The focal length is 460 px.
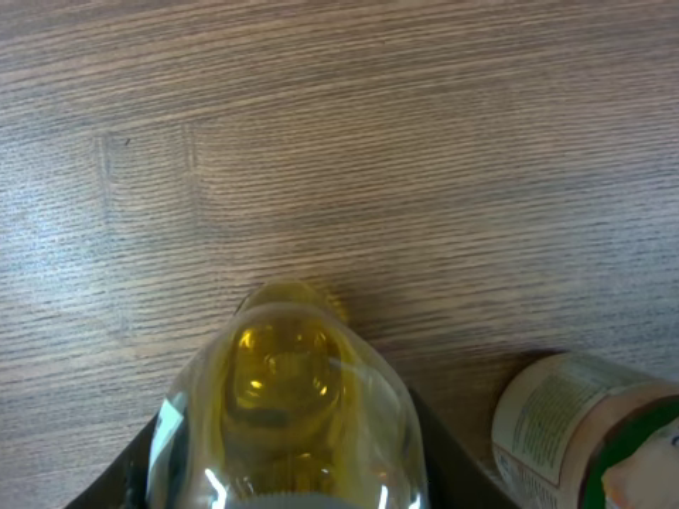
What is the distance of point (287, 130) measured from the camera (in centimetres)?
18.9

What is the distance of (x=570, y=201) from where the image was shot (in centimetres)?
20.2

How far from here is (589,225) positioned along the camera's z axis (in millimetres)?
203

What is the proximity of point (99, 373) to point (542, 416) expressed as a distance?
0.553 ft

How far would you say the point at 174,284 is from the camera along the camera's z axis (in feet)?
0.60

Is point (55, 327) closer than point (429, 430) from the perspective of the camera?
No

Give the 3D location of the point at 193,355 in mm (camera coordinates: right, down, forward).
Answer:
(-61, 42, 184)

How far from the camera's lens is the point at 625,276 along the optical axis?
0.20m

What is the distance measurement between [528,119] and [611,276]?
75mm

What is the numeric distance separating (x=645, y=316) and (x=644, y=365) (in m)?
0.02

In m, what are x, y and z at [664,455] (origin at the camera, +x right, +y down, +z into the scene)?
(0.072, 0.045, 0.109)

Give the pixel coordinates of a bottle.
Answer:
(289,412)

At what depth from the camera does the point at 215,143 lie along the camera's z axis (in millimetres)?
186

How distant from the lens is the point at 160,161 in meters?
0.18

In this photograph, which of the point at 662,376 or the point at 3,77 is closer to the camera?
the point at 3,77

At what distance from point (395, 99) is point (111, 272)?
0.452ft

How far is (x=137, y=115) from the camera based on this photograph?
0.18 meters
